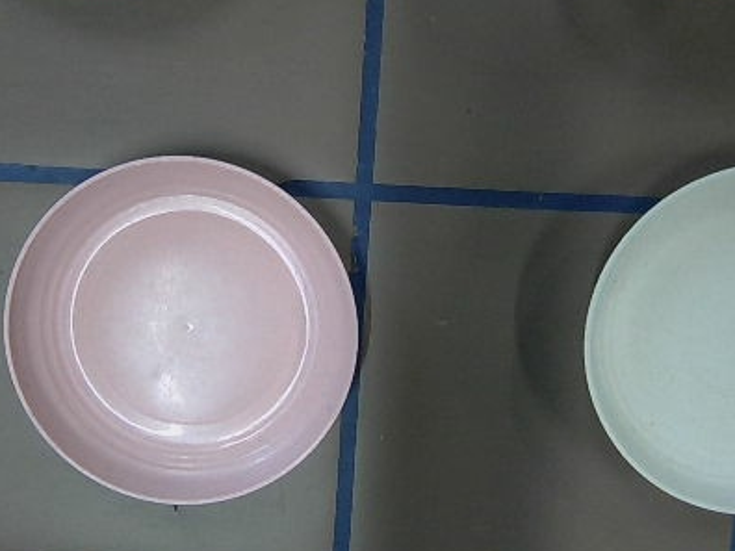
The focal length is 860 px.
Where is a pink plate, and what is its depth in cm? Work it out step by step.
Location: (179, 329)
Endpoints: (4, 331), (357, 331)
Apparent size = 357 - 4 = 353 px
Real size ≈ 20.3 cm
Distance from the camera = focal length × real size / apparent size = 860 × 20.3 / 353 = 49.5 cm
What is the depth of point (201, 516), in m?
0.531
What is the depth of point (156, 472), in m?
0.517
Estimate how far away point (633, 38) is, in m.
0.485
